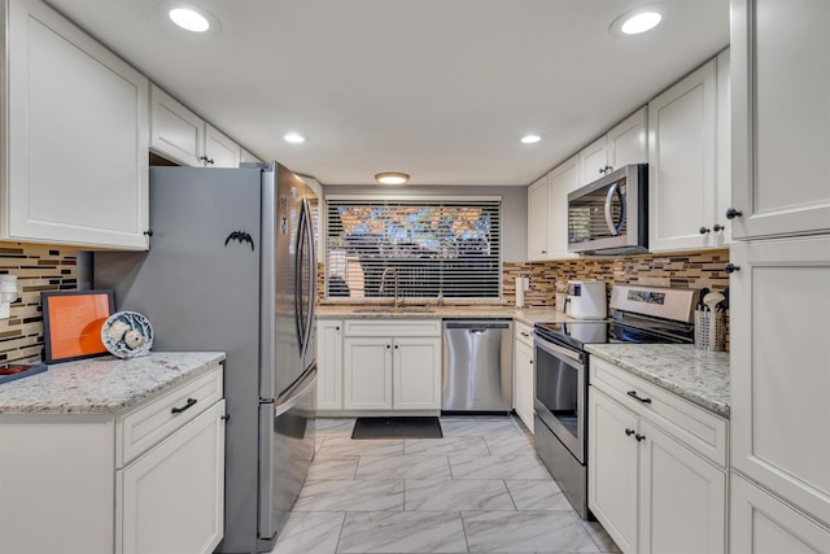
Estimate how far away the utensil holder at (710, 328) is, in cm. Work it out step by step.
Edges: (711, 310), (711, 351)
Real span ≈ 18.4 cm
Apparent span = 351 − 310 = 41 px
Focal length ≈ 400 px
Distance = focal length × real span / apparent span = 400 × 18.4 / 41 = 179.5 cm
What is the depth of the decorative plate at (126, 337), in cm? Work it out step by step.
Edges: (100, 334), (153, 334)
Real span ≈ 22.0 cm
Apparent span = 153 − 100 = 53 px
Distance = focal length × real span / apparent span = 400 × 22.0 / 53 = 166.0 cm
